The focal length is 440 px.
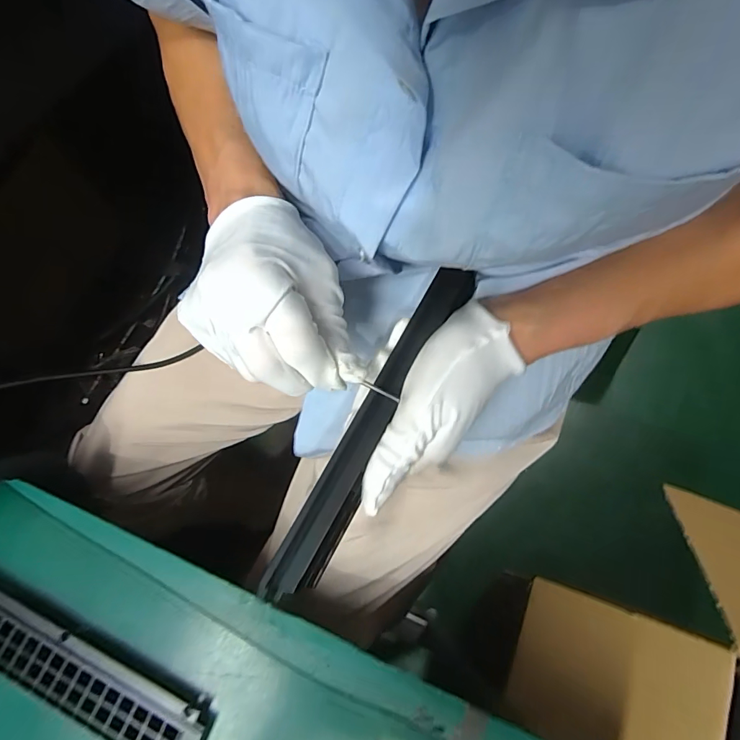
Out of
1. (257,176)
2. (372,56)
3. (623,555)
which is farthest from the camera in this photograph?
(623,555)

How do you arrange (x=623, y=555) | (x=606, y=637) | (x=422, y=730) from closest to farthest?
(x=422, y=730) → (x=606, y=637) → (x=623, y=555)

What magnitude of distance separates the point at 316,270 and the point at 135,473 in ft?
1.103

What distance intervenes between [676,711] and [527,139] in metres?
0.460

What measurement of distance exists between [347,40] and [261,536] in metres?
0.950

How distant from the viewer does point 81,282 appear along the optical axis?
896 millimetres

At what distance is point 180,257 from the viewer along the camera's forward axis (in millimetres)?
1039

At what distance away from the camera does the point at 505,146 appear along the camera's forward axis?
14.7cm

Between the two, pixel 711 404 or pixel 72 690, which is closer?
pixel 72 690

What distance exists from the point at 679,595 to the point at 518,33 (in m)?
1.036

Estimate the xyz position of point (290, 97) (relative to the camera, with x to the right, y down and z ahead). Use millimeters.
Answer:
(-34, -117, 182)

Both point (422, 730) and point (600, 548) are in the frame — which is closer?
point (422, 730)

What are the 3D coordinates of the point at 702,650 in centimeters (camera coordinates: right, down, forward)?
(26.3, 22.2, 38.3)

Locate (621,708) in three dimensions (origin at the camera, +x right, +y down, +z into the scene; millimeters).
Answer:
(213, 287, 406)

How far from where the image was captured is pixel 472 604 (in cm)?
97.2

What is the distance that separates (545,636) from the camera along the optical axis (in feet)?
1.587

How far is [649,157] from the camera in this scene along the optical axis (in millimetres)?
129

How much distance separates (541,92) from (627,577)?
1.045 m

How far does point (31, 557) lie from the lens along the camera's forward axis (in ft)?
1.055

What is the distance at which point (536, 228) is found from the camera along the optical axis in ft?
0.524

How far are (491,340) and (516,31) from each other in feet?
0.449

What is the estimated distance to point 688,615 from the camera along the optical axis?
0.835 meters

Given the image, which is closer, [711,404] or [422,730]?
[422,730]
